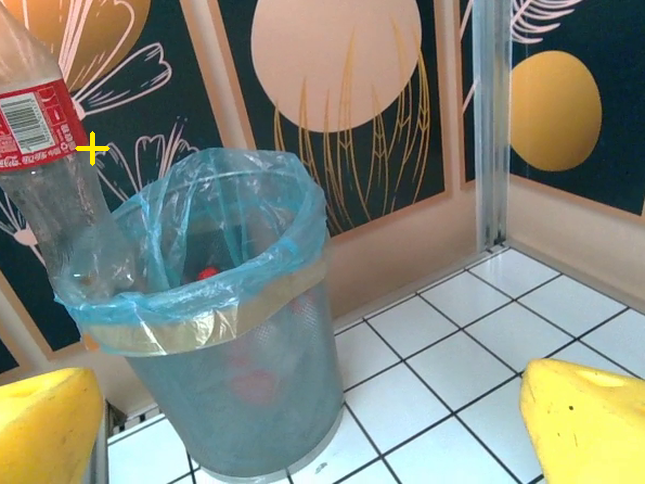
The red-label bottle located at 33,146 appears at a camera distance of 26.0 centimetres.
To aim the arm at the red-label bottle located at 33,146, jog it 16.5 centimetres to the left and 0.1 centimetres up.
